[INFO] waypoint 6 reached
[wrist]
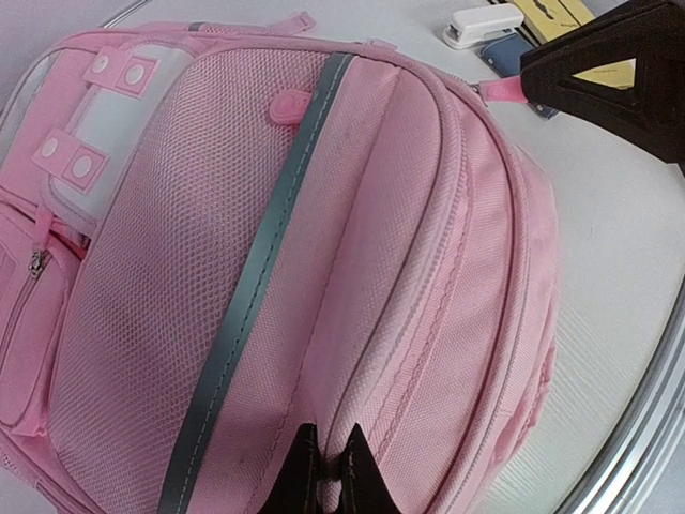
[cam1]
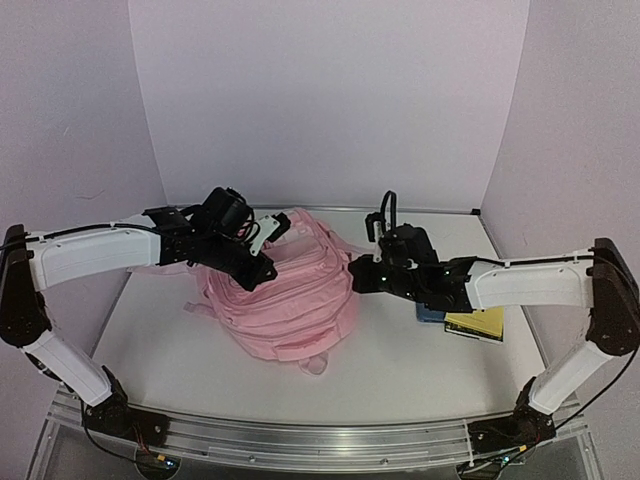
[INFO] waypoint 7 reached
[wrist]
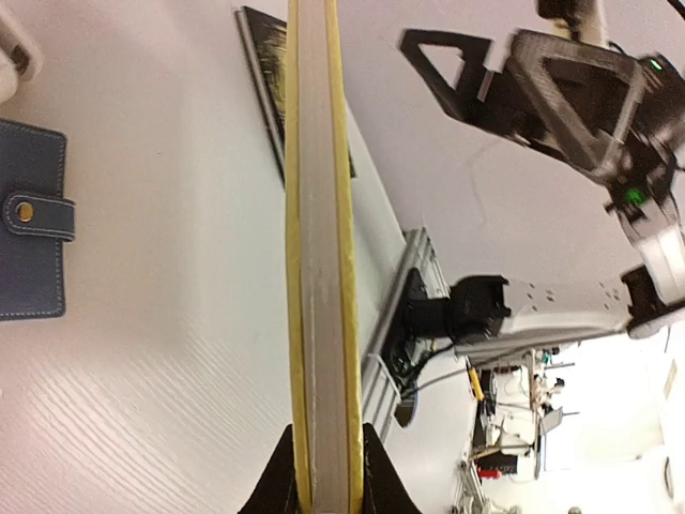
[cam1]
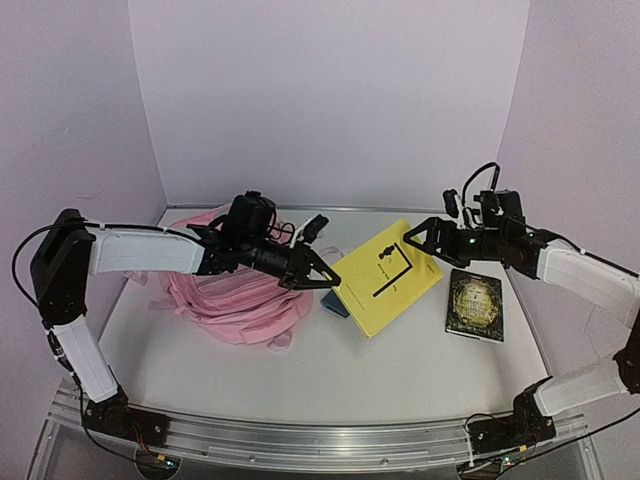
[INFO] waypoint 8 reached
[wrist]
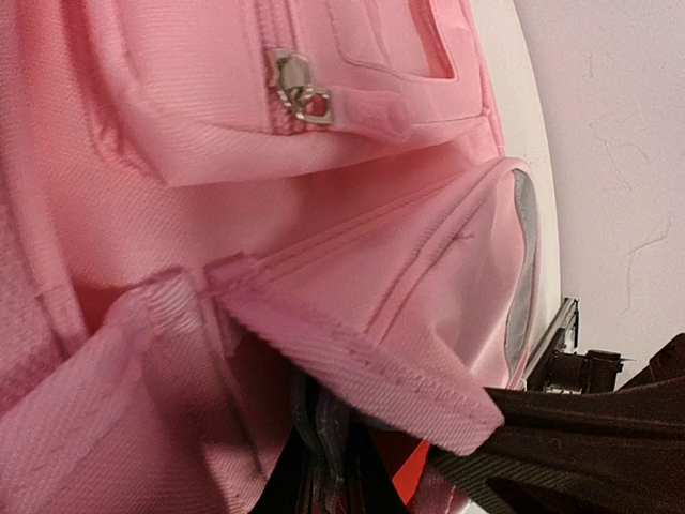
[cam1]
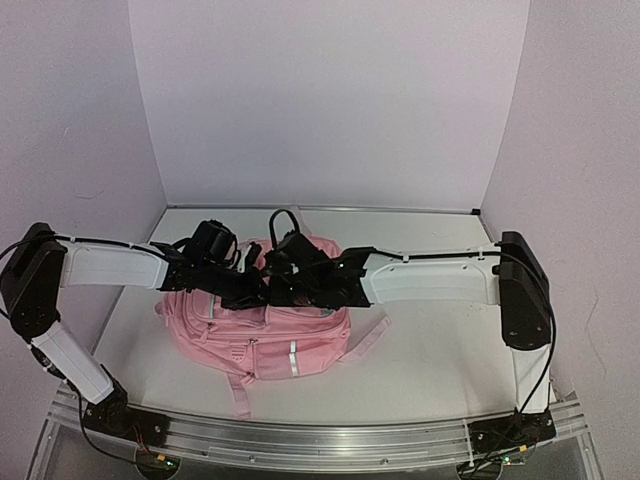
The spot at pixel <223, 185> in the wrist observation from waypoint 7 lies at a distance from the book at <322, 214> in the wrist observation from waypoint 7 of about 24.4 centimeters.
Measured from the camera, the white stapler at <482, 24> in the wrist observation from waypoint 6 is 31.3 centimeters away.
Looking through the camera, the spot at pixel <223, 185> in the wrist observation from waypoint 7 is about 28.8 centimeters away.
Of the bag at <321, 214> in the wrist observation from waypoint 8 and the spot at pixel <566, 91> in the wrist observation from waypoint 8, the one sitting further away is the spot at pixel <566, 91> in the wrist observation from waypoint 8.
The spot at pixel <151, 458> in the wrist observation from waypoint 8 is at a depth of 5.7 centimeters.
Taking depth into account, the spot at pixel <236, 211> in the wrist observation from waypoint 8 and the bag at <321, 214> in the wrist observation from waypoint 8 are 2.4 centimeters apart.
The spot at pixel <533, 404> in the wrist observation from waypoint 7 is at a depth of 245.4 centimeters.
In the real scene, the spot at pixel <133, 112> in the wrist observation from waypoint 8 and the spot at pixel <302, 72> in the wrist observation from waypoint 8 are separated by 3.8 centimeters, point to point.
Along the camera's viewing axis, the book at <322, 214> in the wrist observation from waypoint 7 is 6.6 centimeters out.
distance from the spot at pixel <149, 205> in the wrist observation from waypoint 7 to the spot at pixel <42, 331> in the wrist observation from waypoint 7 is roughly 11.1 centimeters
